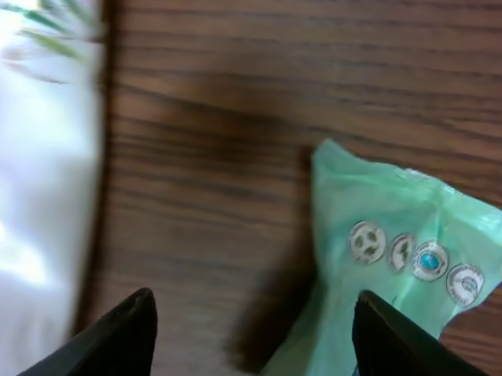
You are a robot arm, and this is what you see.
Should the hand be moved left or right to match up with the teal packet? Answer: right
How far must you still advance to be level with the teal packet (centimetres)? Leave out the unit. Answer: 3.9
